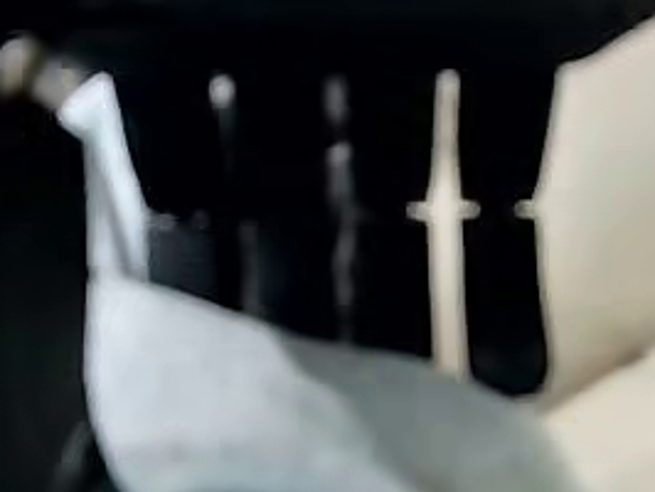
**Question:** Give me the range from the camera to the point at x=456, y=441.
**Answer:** ~9.9cm

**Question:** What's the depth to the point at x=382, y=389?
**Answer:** ~10.0cm

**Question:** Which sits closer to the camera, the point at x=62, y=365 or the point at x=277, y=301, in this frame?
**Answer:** the point at x=62, y=365

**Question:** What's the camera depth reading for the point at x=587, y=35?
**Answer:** ~7.3cm

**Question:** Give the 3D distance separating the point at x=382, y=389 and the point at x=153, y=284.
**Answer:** ~3.7cm

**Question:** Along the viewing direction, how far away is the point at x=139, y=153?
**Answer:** ~9.6cm

